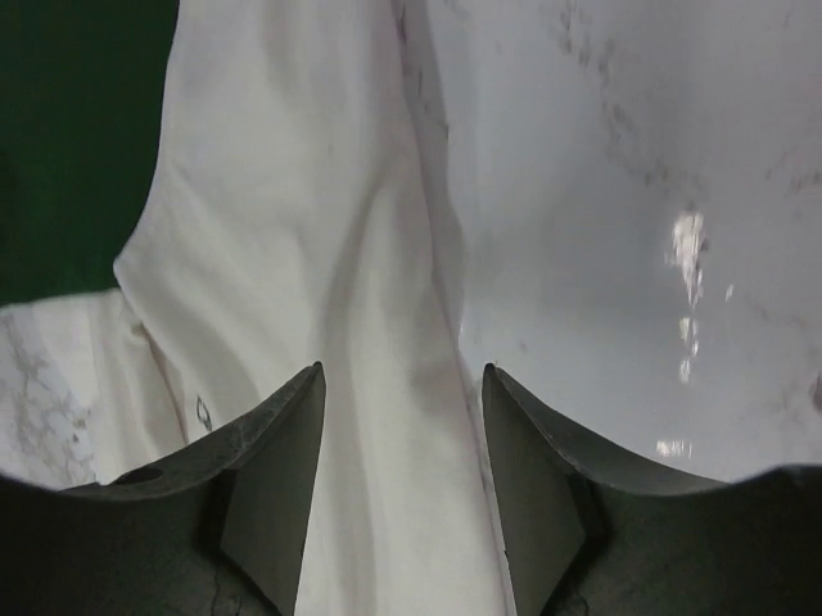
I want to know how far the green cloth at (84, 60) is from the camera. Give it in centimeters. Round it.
20 cm or so.
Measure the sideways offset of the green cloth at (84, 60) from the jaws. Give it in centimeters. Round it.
For the green cloth at (84, 60): 13 cm to the left.
